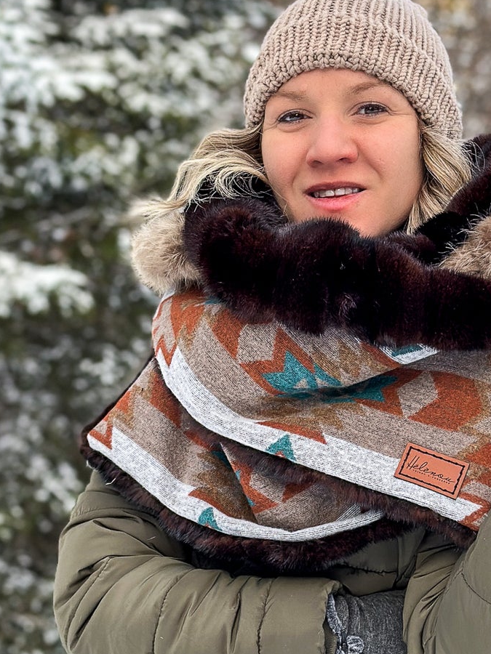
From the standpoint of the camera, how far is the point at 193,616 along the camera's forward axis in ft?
4.10

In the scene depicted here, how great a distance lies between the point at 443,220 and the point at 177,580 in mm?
579

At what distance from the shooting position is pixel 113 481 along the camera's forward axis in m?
1.47

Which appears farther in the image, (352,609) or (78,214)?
(78,214)

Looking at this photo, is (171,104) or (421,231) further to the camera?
(171,104)

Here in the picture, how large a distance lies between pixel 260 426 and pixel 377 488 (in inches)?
6.6

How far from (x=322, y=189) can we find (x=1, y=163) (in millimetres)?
4321

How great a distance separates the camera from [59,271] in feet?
17.6

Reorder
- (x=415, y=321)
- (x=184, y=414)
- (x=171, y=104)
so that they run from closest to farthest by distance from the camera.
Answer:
(x=415, y=321) < (x=184, y=414) < (x=171, y=104)

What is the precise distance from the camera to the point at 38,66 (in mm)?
4965

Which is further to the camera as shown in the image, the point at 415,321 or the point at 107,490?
the point at 107,490

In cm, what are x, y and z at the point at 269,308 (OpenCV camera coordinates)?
(3, -2, 127)

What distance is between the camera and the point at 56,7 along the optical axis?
20.8ft

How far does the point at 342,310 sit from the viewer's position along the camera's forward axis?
120 cm

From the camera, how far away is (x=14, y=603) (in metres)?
6.47

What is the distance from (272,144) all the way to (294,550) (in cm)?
62

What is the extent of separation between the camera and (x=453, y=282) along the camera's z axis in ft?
3.87

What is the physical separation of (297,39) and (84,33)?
4.59 metres

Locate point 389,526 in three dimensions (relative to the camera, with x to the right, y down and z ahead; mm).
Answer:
(178, 246, 1270)

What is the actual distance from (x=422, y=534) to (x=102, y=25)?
5.08 m

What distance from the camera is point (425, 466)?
47.6 inches

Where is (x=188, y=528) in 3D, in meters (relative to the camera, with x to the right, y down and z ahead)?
(-0.07, 0.26, 1.36)

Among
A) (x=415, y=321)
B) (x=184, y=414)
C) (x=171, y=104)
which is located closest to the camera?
(x=415, y=321)
